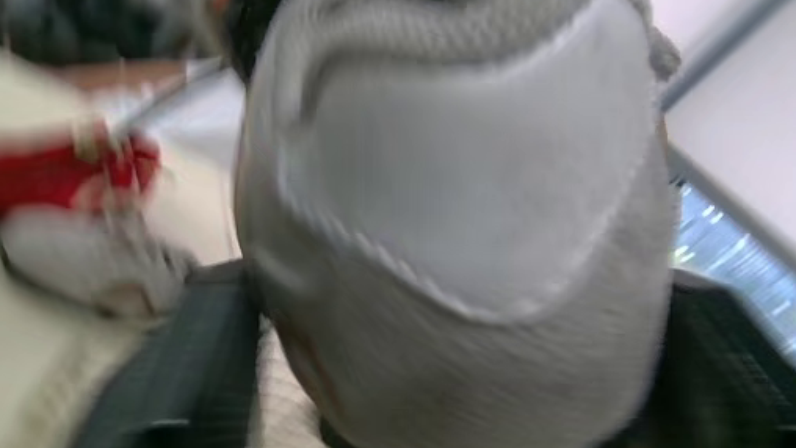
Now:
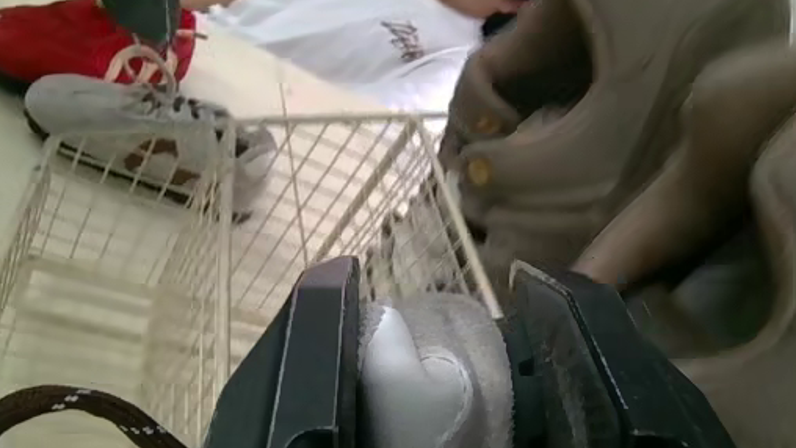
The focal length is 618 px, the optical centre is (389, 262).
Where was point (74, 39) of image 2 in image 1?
[51, 176]
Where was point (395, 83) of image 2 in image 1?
hidden
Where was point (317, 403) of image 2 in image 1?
on the gripper
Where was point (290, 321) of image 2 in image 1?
on the gripper
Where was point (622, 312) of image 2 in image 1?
on the gripper
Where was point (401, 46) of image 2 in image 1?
hidden
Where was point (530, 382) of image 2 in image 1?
on the gripper
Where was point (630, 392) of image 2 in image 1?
on the gripper
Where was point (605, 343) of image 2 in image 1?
on the gripper
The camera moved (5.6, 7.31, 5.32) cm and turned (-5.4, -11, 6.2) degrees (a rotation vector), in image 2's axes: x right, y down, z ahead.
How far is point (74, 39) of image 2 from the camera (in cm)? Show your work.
In image 1: (51, 176)
Lens distortion: small
Corrected for the turn = (51, 176) rotated by (5.4, 11, -6.2) degrees = (179, 154)
Disparity in y = 154 - 39 = 115 px
Pixels from centre = 154 - 262 = -108 px
Depth = (focal length · move down - pixels from centre · move ahead) / disparity = (618 · 7.31 - (-108) · 5.32) / 115 = (4517.58 - (-574.56)) / 115 = 5092.14 / 115 = 44.3 cm
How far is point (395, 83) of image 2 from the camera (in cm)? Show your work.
In image 1: hidden, so can't triangulate
Depth ≈ 86.1 cm
